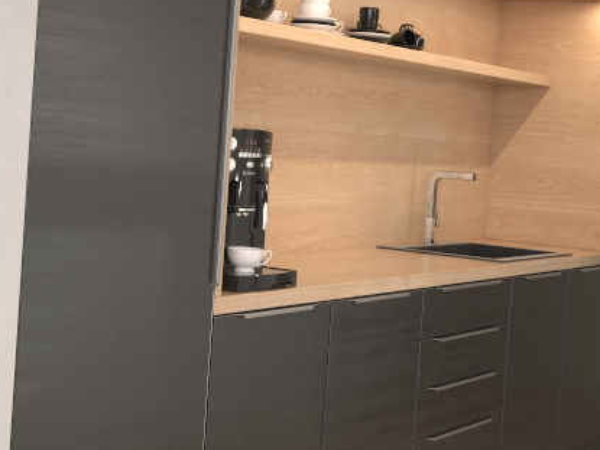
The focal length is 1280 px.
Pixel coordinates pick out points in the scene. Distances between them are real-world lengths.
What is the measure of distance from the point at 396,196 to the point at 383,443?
133 cm

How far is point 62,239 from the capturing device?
2597mm

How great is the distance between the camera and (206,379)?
3.02 m

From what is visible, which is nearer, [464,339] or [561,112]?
[464,339]

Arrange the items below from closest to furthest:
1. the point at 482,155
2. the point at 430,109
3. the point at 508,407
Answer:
the point at 508,407 < the point at 430,109 < the point at 482,155

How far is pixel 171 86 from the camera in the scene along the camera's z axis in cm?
282

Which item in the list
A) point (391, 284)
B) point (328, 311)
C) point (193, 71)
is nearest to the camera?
point (193, 71)

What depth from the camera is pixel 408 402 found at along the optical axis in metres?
3.83

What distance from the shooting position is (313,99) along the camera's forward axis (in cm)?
431

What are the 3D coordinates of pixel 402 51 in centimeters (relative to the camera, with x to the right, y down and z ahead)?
(34, -58, 427)

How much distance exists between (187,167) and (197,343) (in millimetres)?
411

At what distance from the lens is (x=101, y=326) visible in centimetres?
271

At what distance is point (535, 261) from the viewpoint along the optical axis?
4.53 metres

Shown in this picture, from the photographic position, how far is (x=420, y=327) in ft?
12.6

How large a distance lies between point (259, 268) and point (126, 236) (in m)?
0.67

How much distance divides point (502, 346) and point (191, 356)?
1662mm

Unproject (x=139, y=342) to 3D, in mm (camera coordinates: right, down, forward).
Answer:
(-344, 251, 2816)

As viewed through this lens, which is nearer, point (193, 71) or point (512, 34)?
point (193, 71)

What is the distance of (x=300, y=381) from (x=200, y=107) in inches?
32.6

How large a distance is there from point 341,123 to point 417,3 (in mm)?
669

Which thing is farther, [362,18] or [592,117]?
[592,117]

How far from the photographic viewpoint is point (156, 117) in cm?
279

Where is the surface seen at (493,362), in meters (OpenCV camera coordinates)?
(0.65, 0.46, 4.29)
